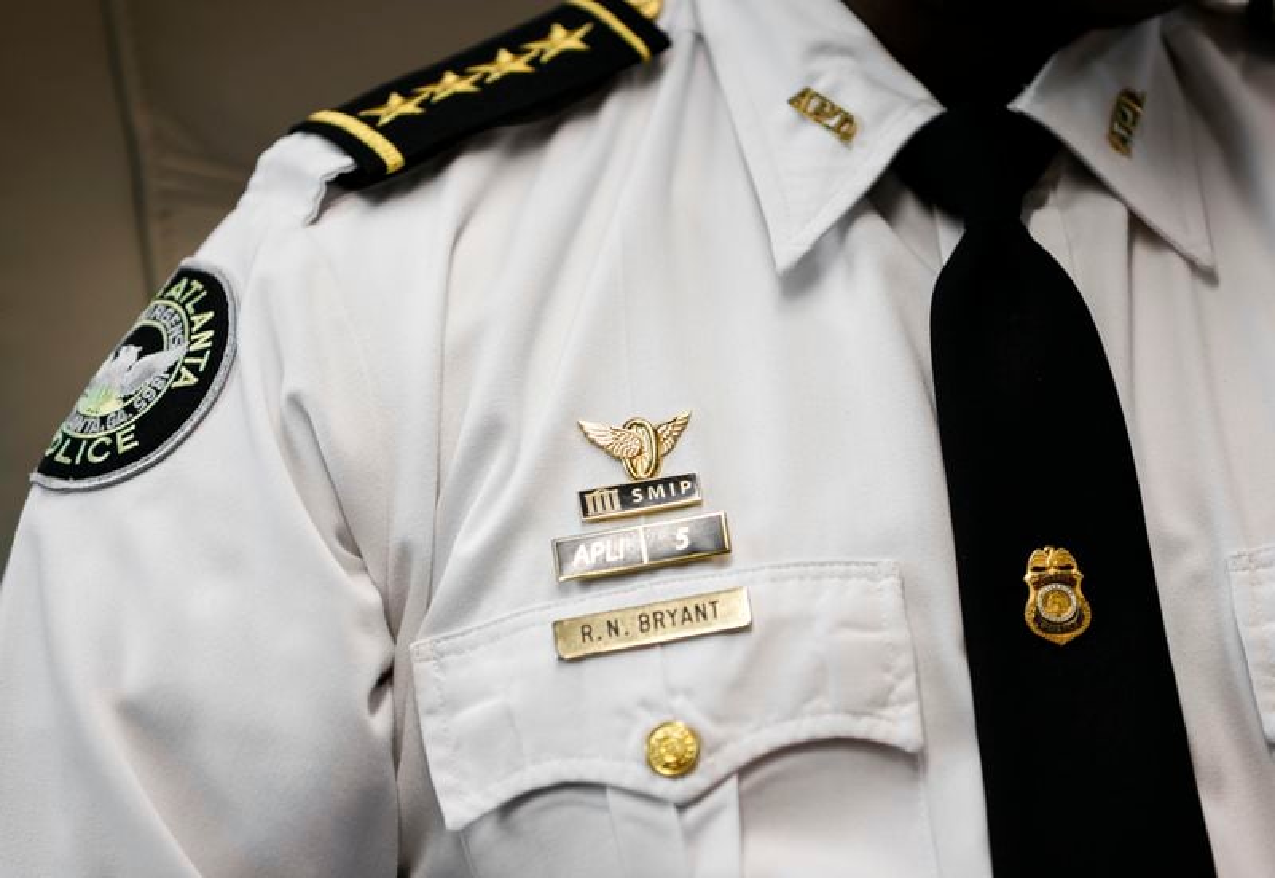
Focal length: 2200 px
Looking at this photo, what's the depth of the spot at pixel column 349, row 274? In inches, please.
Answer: Around 28.1 inches.
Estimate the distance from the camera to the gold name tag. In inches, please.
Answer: Around 26.3 inches.
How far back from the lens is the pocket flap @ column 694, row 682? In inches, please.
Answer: Around 26.0 inches.
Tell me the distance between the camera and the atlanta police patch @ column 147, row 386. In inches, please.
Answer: Around 28.2 inches.
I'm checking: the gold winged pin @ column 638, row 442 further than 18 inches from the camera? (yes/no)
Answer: Yes.
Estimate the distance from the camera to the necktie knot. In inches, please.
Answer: Around 28.3 inches.
